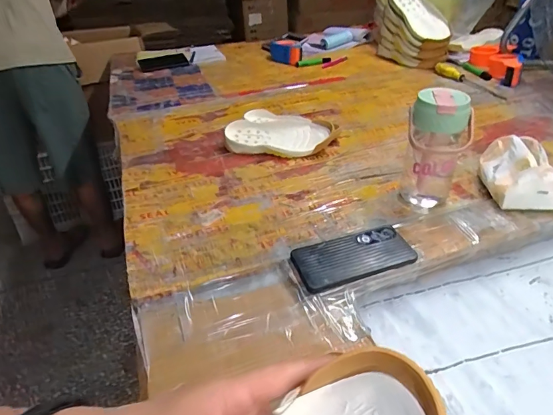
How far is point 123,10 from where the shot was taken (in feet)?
7.344

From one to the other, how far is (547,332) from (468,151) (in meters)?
0.435

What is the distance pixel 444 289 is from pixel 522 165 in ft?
0.769

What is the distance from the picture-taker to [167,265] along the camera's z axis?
0.598 meters

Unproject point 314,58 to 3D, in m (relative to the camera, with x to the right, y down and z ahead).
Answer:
(0.140, -0.557, 1.525)

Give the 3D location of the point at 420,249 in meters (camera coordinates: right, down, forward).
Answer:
(0.212, 0.062, 0.601)

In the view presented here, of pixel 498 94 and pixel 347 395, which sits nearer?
pixel 347 395

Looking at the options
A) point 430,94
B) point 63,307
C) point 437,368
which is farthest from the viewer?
point 63,307

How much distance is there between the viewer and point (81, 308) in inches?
58.71

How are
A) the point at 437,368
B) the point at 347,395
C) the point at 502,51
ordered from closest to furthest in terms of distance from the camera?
the point at 347,395 → the point at 437,368 → the point at 502,51

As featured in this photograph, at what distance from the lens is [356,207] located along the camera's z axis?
70.8 centimetres

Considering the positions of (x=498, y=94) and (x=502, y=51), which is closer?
(x=498, y=94)

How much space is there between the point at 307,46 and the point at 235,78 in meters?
0.399

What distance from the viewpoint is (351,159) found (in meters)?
0.844

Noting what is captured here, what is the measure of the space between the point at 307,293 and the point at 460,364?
0.674 feet

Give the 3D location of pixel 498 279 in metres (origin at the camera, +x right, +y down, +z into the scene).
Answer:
(0.341, 0.111, 0.628)

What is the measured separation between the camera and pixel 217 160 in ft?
2.837

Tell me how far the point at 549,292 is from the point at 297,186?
43.1 centimetres

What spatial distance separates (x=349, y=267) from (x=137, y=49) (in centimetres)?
145.0

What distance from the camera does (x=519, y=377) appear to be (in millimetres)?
489

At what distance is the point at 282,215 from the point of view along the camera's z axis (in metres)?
0.696

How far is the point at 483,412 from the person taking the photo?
0.454 m

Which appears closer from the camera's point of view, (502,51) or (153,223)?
(153,223)
